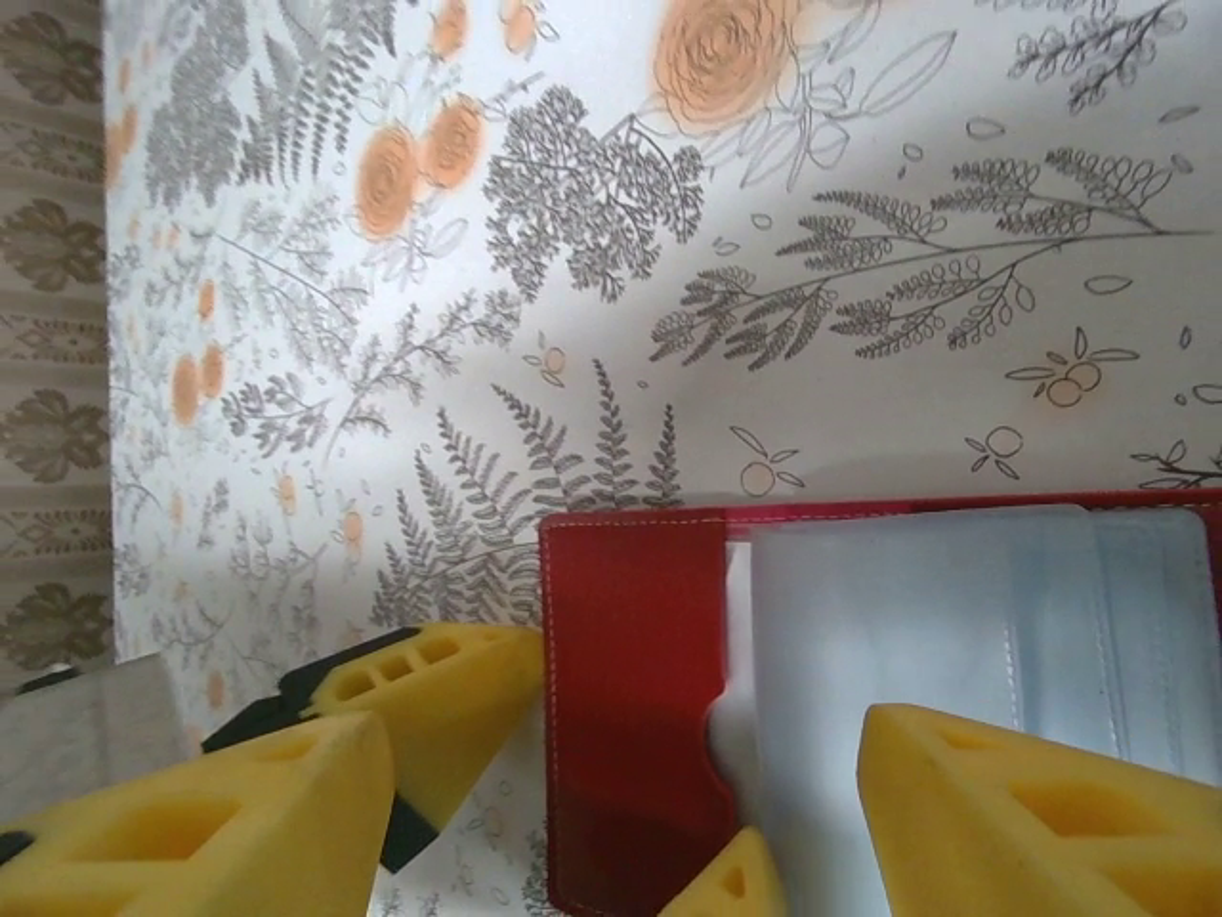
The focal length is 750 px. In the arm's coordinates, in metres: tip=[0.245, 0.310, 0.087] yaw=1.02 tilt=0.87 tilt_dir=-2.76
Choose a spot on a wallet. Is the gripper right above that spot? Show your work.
Wallet: pixel (974, 587)
Spot straight below the gripper: (858, 652)
Gap right in the picture ~ 0.020 m
Gap up in the picture ~ 0.013 m
Picture right, in the arm's axes = (cos(yaw), sin(yaw)) = (cos(1.02), sin(1.02)) = (0.523, 0.852)
Picture up, in the arm's axes = (-sin(yaw), cos(yaw)) = (-0.852, 0.523)
Move = gap right * picture right + gap up * picture up = 0.020 * (0.523, 0.852) + 0.013 * (-0.852, 0.523) = (-0.001, 0.024) m
New position = tip + move = (0.245, 0.310) + (-0.001, 0.024) = (0.244, 0.334) m
Length of the move = sqrt((-0.001)**2 + 0.024**2) = 0.024 m
Lined up (within 0.02 m)? 0.024 >= 0.02, so no
